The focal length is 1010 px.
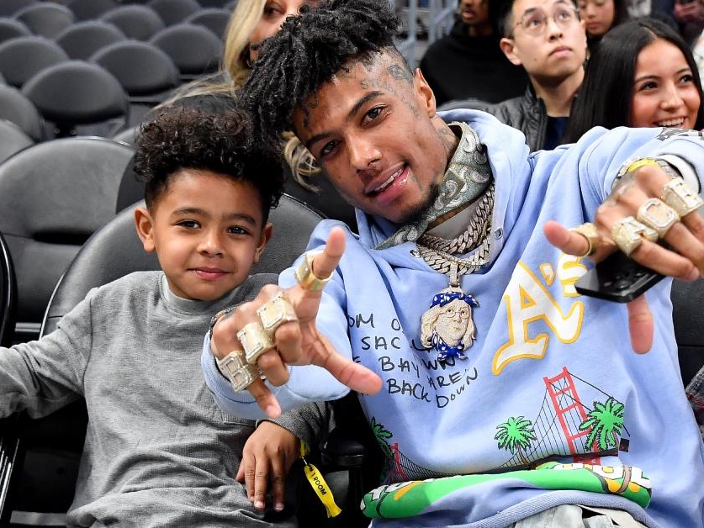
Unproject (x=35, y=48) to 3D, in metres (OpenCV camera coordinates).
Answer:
(-1.87, -1.28, 5.97)

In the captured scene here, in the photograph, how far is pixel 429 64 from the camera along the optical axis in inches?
157

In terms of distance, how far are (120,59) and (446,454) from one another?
4670 millimetres

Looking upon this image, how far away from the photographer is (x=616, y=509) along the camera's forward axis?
4.22 ft

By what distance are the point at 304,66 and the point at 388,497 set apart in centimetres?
62

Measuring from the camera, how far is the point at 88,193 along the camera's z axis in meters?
2.51

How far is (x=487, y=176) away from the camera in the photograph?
1488 mm

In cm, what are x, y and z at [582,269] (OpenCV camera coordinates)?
(30, 1, 134)

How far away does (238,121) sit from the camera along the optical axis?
1735 mm

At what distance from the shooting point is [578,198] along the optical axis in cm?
139

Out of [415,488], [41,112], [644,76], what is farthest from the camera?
[41,112]

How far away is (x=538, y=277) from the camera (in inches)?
54.2

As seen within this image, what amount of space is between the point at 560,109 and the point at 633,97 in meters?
0.50

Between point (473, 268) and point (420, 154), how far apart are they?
18cm

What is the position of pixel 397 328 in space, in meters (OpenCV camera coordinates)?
(0.06, 0.09, 1.43)

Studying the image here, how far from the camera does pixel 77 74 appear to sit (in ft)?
15.5

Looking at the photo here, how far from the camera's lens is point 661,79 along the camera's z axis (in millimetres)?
2308

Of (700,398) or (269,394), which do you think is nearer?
(269,394)

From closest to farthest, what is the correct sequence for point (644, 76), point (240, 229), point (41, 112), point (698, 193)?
1. point (698, 193)
2. point (240, 229)
3. point (644, 76)
4. point (41, 112)

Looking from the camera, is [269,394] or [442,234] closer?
[269,394]

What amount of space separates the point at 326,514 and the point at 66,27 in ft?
20.6

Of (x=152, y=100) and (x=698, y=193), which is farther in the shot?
(x=152, y=100)

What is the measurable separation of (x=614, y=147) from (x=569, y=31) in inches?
61.5
